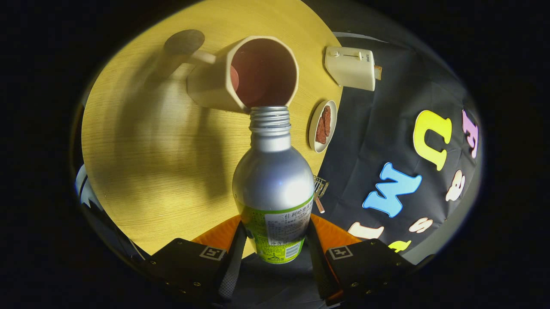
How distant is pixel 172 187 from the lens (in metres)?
0.165

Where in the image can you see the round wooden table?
[150,171]

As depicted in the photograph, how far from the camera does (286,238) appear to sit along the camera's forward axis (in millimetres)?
99

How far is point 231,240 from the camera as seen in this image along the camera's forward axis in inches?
3.46

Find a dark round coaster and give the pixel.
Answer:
(184, 42)

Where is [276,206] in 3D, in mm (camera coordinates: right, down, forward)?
(-1, 33, 83)

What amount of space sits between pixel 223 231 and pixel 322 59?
21.60 inches

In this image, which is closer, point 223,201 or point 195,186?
point 195,186

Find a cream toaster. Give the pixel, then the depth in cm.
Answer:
(350,68), 28.7 cm

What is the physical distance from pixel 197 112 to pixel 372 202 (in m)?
0.895

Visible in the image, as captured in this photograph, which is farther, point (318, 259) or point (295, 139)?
point (295, 139)

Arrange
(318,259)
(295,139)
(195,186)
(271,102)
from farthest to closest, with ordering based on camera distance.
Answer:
(295,139)
(195,186)
(271,102)
(318,259)

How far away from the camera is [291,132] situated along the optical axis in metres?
0.352

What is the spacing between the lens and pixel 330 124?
1.636ft

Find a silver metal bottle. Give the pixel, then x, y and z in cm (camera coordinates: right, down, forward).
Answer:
[274, 176], at (-0.2, 1.1, 8.2)

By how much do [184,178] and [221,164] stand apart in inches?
2.73

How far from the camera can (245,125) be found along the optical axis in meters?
0.235

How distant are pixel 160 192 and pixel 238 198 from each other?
0.527 feet

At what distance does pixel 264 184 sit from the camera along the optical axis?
0.081m

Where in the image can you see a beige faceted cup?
(241, 75)

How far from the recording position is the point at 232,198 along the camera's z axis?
0.261 meters

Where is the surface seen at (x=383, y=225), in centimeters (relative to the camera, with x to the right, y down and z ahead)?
(66.3, 47.6, 60.2)

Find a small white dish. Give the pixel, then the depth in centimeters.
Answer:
(323, 125), 43.8 centimeters
